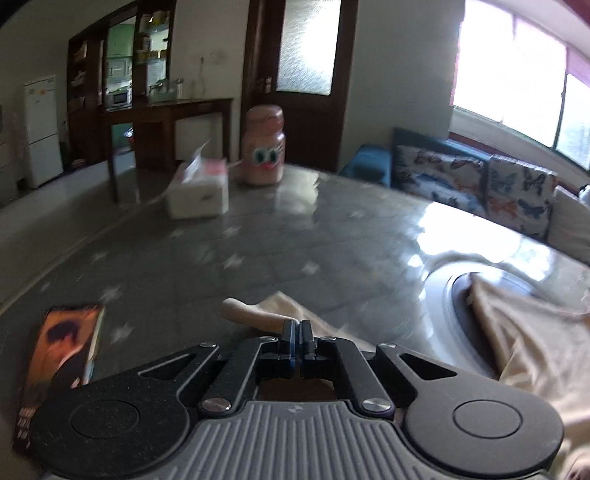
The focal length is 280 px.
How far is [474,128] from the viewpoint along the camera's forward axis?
1.929 metres

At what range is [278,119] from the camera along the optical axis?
0.467 meters

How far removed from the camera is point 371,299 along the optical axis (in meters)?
0.286

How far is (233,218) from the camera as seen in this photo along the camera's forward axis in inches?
15.84

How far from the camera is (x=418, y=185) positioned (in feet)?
4.855

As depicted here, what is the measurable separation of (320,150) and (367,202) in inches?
70.19

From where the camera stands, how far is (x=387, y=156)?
1.531 metres

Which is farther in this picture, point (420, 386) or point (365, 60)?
point (365, 60)

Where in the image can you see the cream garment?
(531, 354)

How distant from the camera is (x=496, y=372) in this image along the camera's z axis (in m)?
0.210

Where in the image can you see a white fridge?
(40, 129)

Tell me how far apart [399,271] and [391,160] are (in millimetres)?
1543

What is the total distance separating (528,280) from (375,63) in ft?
6.117

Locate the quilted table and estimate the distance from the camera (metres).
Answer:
(258, 251), 0.338 metres

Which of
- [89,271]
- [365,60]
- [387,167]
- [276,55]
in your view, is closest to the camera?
[89,271]

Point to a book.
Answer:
(62,354)

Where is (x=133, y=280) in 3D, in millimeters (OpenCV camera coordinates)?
(-184, 22, 269)

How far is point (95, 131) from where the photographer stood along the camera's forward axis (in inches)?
101.59

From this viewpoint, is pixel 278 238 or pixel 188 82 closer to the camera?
pixel 278 238

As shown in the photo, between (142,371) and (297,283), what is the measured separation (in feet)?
0.762

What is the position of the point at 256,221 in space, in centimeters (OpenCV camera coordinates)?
(-5.9, -5.8, 40.1)

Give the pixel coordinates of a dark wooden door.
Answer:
(308, 73)
